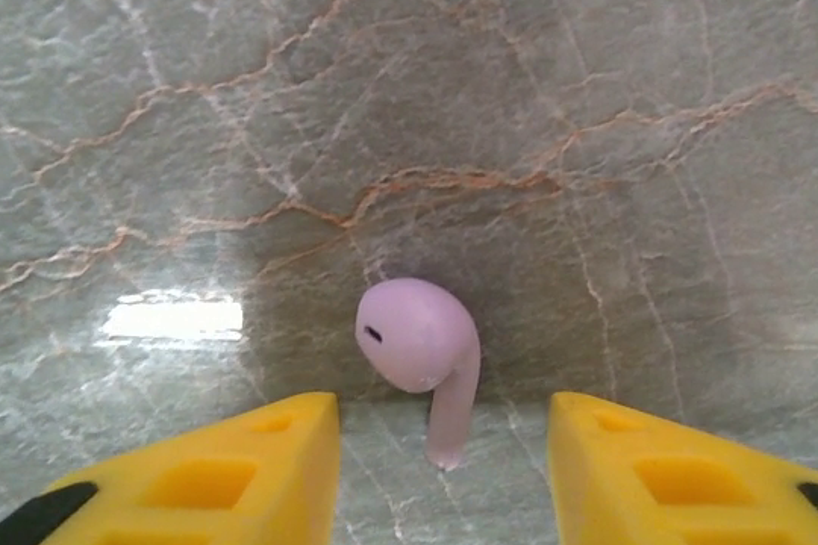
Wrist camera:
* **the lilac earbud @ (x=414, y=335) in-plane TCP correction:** Left 0.4 cm, up 1.9 cm
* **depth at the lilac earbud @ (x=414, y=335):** 8.2 cm
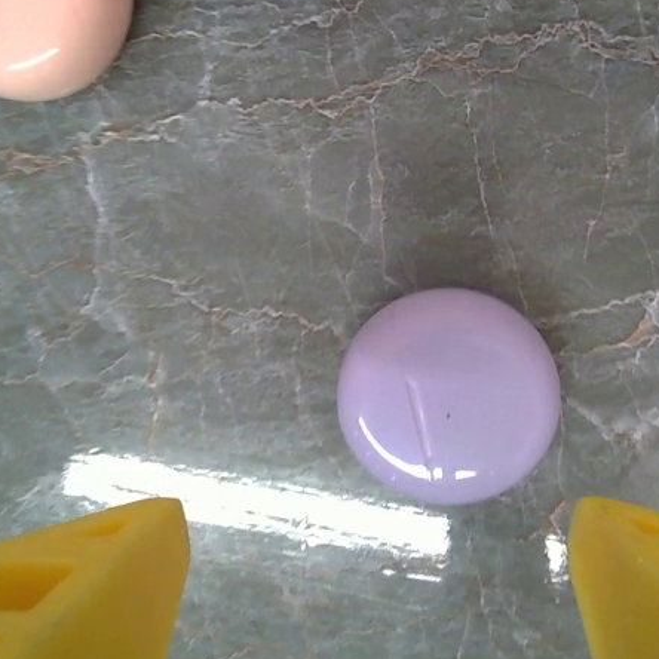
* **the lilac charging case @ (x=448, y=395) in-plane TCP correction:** Right 1.5 cm, up 0.2 cm
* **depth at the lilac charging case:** 12.3 cm
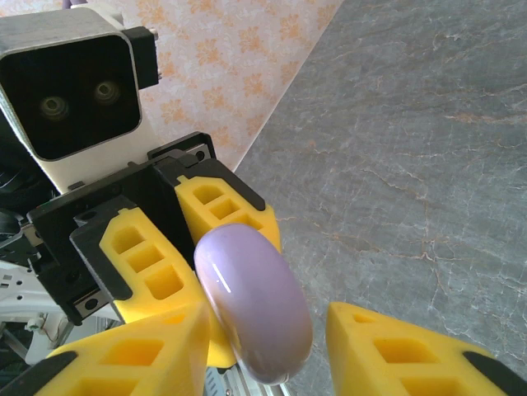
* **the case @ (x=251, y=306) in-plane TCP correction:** Left 0.4 cm, up 1.4 cm
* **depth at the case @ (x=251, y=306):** 7.8 cm
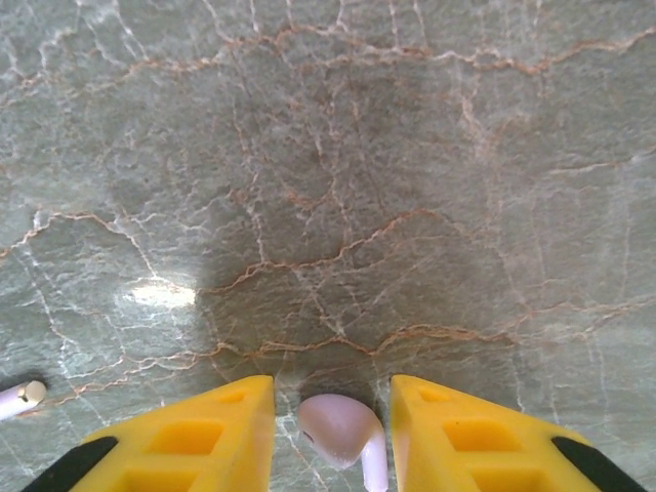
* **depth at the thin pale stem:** 8.8 cm
